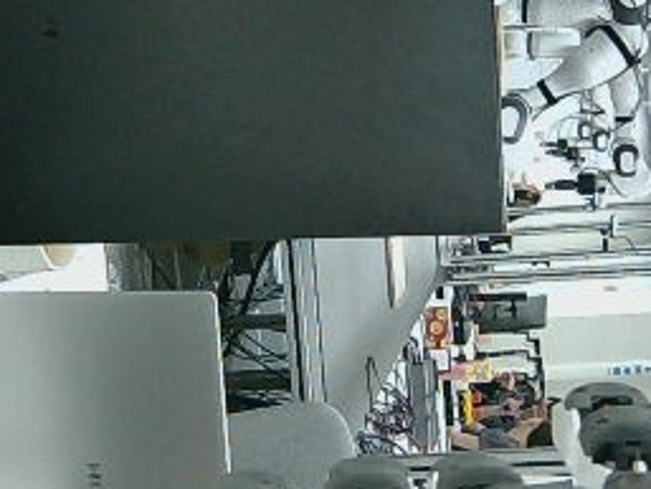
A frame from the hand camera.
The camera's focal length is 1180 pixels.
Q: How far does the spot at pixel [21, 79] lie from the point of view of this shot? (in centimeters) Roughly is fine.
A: about 72 centimeters
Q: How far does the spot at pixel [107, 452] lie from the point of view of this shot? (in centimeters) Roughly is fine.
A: about 84 centimeters
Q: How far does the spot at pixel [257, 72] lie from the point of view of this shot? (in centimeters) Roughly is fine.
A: about 68 centimeters
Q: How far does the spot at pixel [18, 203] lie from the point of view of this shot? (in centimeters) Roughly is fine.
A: about 75 centimeters
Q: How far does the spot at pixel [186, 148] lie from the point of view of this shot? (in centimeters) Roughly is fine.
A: about 71 centimeters
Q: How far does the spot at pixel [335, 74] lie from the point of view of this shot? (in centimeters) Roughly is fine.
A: about 67 centimeters
